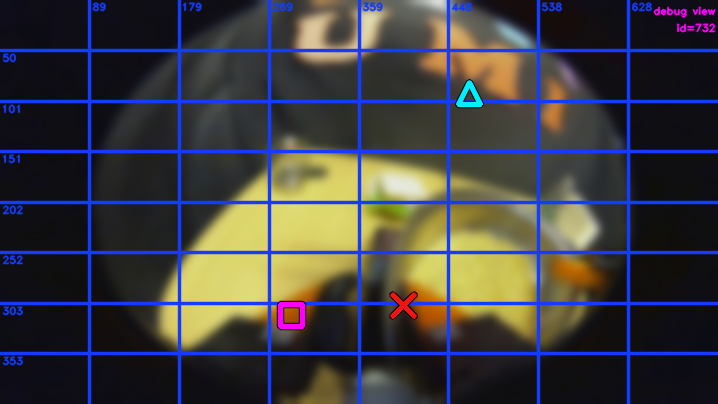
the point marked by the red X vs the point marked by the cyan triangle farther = The point marked by the cyan triangle.
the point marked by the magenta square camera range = 7.7 centimetres.
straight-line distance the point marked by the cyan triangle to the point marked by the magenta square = 50.4 centimetres.
